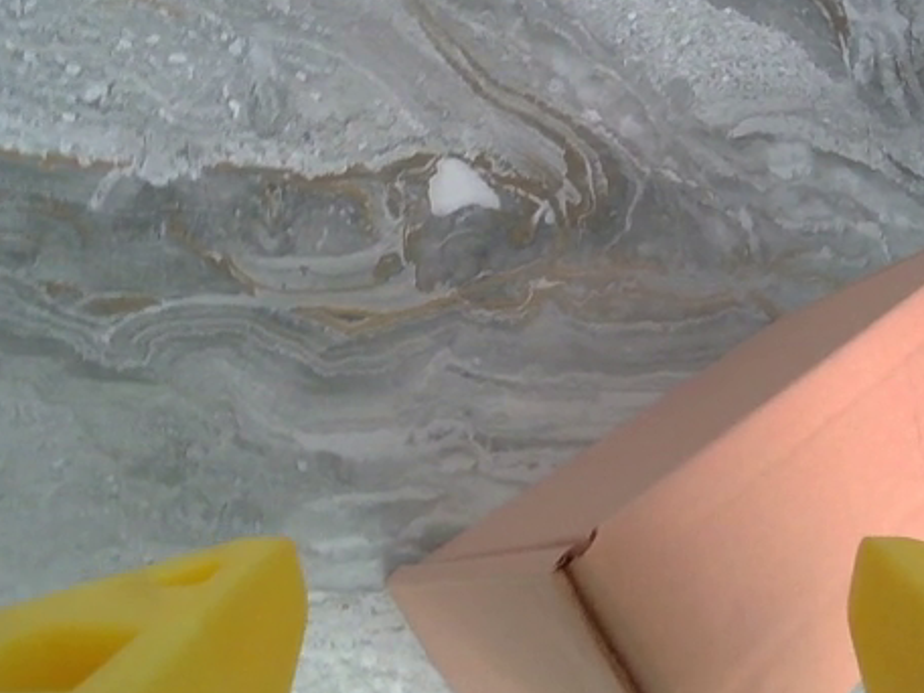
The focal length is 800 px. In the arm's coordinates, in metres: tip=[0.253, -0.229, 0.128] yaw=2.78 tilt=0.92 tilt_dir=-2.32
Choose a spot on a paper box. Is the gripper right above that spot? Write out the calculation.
Paper box: at (643, 614)
Where the gripper would land: (478, 587)
Offset right in the picture ~ 0.015 m
Offset up in the picture ~ -0.004 m
Picture right, in the arm's axes = (cos(yaw), sin(yaw)) = (cos(2.78), sin(2.78)) = (-0.935, 0.354)
Picture up, in the arm's axes = (-sin(yaw), cos(yaw)) = (-0.354, -0.935)
Move = offset right * picture right + offset up * picture up = 0.015 * (-0.935, 0.354) + (-0.004) * (-0.354, -0.935) = (-0.013, 0.009) m
Target = tip + move = (0.253, -0.229) + (-0.013, 0.009) = (0.240, -0.220) m
Distance to move = sqrt((-0.013)**2 + 0.009**2) = 0.016 m
Lined up (within 0.02 m)? 0.016 < 0.02, so yes
